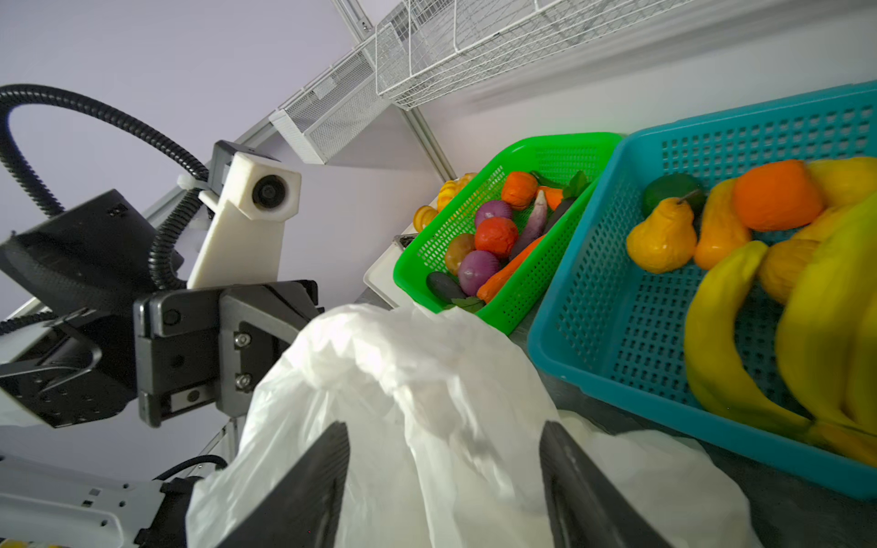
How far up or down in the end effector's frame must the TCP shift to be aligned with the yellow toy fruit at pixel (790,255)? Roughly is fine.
3 centimetres down
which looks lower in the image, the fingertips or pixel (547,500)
pixel (547,500)
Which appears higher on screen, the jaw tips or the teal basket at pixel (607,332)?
the teal basket at pixel (607,332)
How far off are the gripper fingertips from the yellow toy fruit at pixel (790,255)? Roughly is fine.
37 centimetres
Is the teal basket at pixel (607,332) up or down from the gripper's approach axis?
down
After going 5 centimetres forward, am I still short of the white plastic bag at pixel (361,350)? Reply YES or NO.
NO
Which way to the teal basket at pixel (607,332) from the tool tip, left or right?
right
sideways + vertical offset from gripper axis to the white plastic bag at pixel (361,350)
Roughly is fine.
3 centimetres left; 1 centimetre up
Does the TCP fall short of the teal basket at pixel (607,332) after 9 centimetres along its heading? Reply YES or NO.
YES
